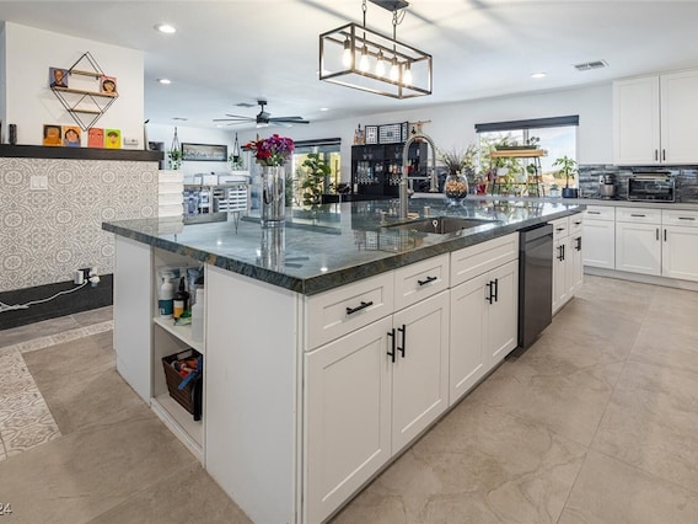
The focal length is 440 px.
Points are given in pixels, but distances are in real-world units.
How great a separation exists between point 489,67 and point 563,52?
74cm

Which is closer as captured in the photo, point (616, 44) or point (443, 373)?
point (443, 373)

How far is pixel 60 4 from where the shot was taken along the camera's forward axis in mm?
3063

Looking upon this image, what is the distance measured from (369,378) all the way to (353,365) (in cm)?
11

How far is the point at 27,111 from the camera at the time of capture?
11.7ft

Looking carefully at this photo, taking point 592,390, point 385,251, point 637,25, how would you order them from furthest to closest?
point 637,25, point 592,390, point 385,251

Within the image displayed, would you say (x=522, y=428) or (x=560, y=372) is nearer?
(x=522, y=428)

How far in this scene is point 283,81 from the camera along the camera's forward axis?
5441mm

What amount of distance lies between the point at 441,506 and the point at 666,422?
131 centimetres

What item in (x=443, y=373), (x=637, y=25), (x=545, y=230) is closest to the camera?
(x=443, y=373)

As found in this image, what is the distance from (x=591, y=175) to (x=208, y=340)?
19.3 ft

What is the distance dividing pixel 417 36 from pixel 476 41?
1.82 feet

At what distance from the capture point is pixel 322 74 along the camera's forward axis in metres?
2.70

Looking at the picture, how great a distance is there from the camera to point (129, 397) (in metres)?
2.26

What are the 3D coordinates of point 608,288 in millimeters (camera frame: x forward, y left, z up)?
(4819, -2817, -287)

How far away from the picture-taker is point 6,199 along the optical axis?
3410mm

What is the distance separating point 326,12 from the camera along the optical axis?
3.26m

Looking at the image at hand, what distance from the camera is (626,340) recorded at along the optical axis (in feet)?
10.5

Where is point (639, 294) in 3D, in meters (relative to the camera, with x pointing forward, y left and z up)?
(4.59, -3.00, -0.34)

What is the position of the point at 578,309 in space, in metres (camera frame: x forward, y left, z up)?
(3.97, -2.05, -0.42)

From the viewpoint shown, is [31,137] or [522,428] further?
[31,137]

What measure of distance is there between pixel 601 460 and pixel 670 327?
2306mm

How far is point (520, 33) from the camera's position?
12.2ft
